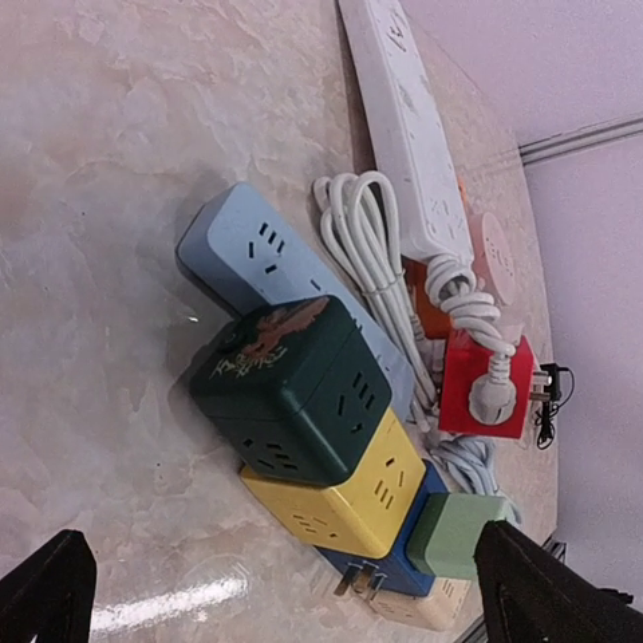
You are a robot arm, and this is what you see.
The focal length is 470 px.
If we only count the gripper's forward direction, how far is the pale blue power strip near (x=239, y=247) from the fingertips in centimeters? Answer: 13.8 cm
Before approaching the pale blue power strip near (x=239, y=247), how far must I move horizontally and vertically to be lined up in centimeters? Answer: Left: 1.7 cm / up: 2.6 cm
Left/right offset of the dark green plastic socket cube near (x=292, y=385) with respect to the end effector in centimeters? Answer: Right: 0.4 cm
Whether the blue block near (x=402, y=579) is to the gripper's right. Answer: Yep
How far away is the yellow block near (x=354, y=516) from the hand's fingertips in centimeters? Answer: 10.8 cm
